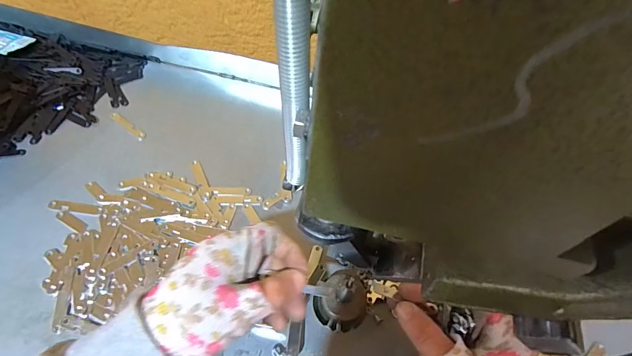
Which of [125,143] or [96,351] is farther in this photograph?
[125,143]

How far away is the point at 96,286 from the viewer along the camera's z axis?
1.064ft

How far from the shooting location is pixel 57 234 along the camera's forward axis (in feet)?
1.131

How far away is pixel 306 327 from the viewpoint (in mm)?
325

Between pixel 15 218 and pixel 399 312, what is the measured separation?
365 mm

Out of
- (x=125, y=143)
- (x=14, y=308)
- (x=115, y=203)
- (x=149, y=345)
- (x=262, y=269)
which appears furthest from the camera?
(x=125, y=143)

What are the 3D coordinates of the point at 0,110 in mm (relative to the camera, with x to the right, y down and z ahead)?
(-347, -74, 400)

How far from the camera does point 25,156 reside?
392mm

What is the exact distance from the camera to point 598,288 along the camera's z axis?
0.126 meters

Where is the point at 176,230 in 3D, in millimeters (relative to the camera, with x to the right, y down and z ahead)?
(-136, 51, 358)

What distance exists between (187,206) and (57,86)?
232mm

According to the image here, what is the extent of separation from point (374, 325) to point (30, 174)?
0.377 metres

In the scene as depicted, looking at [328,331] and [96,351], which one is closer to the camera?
[96,351]

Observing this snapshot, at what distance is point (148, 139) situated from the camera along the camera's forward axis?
1.352 feet

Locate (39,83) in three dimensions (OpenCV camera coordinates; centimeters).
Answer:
(-33.0, -11.2, 43.1)

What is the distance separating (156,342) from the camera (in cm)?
21.3

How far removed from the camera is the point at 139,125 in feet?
1.375

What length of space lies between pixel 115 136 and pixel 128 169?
50mm

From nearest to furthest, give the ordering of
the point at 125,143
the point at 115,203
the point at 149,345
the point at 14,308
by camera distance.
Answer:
the point at 149,345 → the point at 14,308 → the point at 115,203 → the point at 125,143

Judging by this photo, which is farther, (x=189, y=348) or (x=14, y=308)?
(x=14, y=308)

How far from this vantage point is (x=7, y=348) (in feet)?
0.974

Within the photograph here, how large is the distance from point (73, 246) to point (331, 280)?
9.50 inches

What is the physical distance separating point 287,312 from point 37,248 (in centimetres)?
25.0
